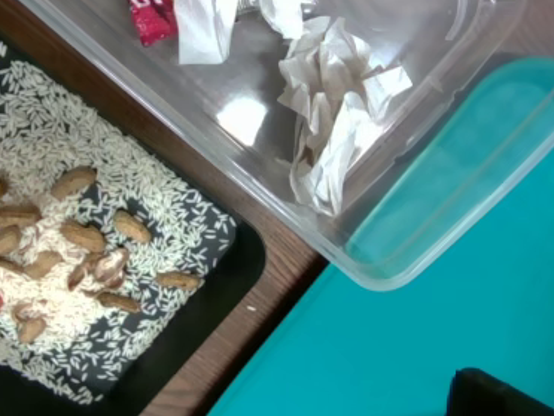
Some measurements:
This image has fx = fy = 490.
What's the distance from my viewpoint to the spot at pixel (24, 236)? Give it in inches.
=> 10.4 inches.
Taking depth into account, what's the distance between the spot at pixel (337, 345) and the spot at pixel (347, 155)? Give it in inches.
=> 6.3 inches.
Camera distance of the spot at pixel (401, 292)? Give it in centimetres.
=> 34.8 centimetres.
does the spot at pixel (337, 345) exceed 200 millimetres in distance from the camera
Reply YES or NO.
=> YES.
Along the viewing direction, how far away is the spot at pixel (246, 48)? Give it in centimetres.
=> 27.4 centimetres.
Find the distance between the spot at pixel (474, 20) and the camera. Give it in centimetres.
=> 29.9 centimetres.
